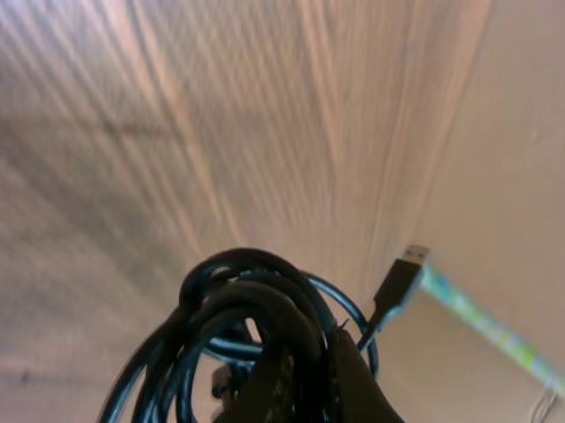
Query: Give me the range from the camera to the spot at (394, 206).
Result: 60.7 centimeters
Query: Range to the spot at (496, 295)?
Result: 74.4 centimeters
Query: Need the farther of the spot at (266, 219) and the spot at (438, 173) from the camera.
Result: the spot at (438, 173)
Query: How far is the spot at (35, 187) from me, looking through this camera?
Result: 19.2 centimeters
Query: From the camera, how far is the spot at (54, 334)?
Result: 26.2 centimeters
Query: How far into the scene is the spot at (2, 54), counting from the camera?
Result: 15.2 centimeters
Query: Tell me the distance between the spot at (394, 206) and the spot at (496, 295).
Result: 34.2 centimeters
